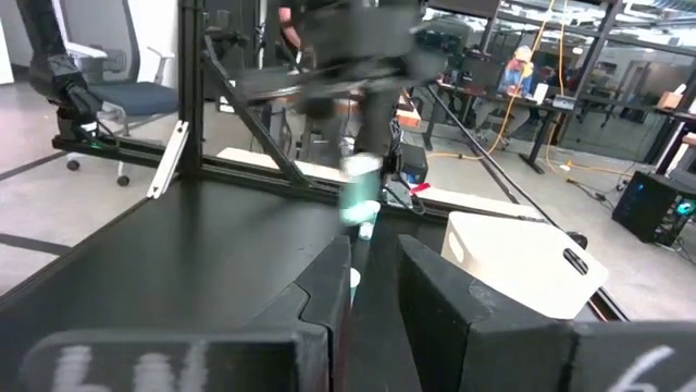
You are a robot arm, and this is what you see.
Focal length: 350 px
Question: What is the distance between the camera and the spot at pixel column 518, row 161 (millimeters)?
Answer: I'd say 4383 millimeters.

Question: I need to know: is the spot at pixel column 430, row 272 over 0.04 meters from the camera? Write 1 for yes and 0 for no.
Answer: 1

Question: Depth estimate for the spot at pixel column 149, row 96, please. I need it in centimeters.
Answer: Somewhere near 237.6 centimeters.

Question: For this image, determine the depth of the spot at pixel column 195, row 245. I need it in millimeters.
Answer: Roughly 502 millimeters from the viewpoint.

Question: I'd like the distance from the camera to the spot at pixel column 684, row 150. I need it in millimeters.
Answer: 3003 millimeters from the camera.

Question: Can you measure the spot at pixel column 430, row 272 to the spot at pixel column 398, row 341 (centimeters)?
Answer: Around 36.4 centimeters, point to point.

